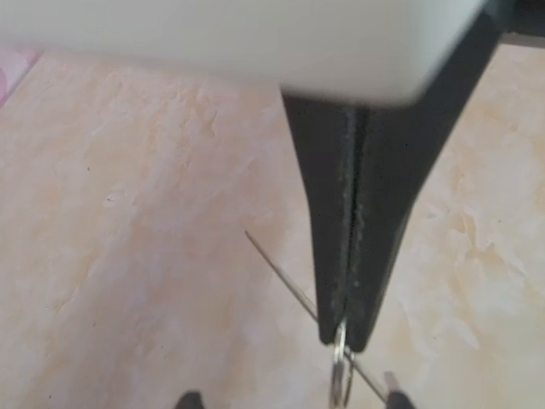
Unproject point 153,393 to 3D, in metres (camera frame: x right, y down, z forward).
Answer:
(-0.075, 0.109, 0.359)

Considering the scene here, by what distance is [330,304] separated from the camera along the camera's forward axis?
0.120m

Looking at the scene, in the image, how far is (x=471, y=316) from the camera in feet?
1.036

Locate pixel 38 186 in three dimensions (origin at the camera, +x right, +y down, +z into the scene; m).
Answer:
(-0.214, -0.019, 0.494)

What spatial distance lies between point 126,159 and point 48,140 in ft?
0.345

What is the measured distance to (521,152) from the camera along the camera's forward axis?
35.3 centimetres

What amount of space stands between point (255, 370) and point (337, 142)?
264mm

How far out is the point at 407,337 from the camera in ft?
1.059

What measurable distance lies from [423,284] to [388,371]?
0.055 m

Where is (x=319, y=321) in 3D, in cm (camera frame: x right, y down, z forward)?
(1.1, 2.4, 12.5)

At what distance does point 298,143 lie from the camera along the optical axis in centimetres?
10.7

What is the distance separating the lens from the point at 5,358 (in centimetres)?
41.2

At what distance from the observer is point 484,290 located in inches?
12.59

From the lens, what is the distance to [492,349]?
0.304 meters

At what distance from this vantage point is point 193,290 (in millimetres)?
386

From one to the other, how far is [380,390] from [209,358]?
11.1 centimetres
